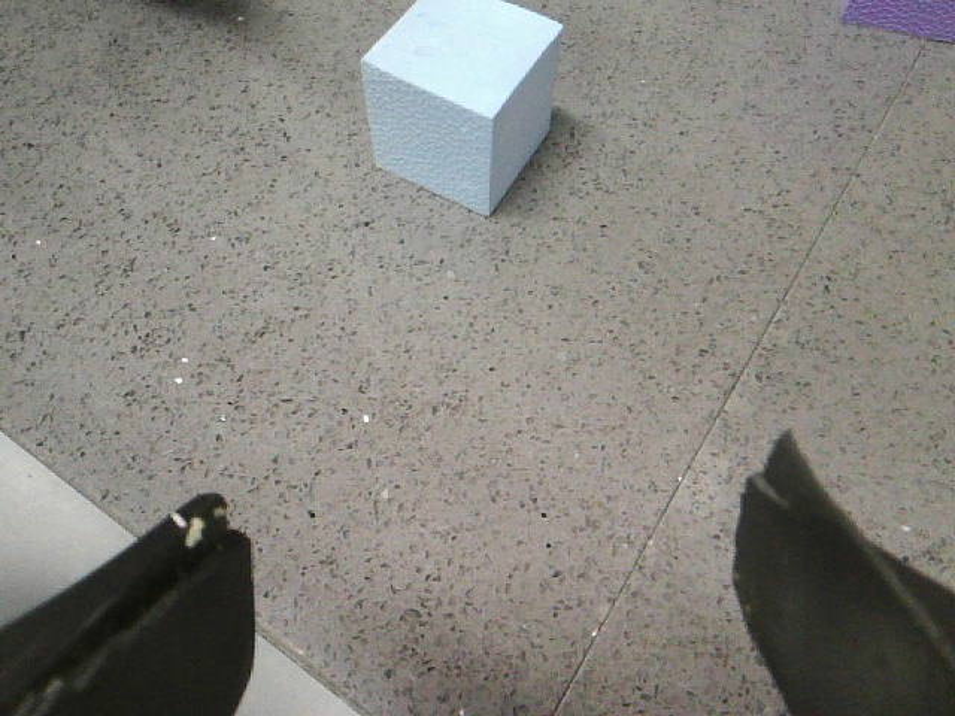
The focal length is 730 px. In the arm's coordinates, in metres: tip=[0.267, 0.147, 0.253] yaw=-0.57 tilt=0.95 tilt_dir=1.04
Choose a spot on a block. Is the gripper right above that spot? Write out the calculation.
Block: pixel (458, 78)
Going straight down, the gripper lands at: (513, 680)
Error right in the image ≈ -0.008 m
Error up in the image ≈ 0.199 m
Image right, in the arm's axes = (cos(yaw), sin(yaw)) = (cos(-0.57), sin(-0.57)) = (0.842, -0.540)
Image up, in the arm's axes = (-sin(yaw), cos(yaw)) = (0.540, 0.842)
Move = error right × image right + error up × image up = -0.008 × (0.842, -0.540) + 0.199 × (0.540, 0.842) = (0.101, 0.172) m
Target = tip + move = (0.267, 0.147) + (0.101, 0.172) = (0.368, 0.319) m
Distance to move = √(0.101² + 0.172²) = 0.199 m
Lined up (within 0.02 m)? 0.199 ≥ 0.02, so no
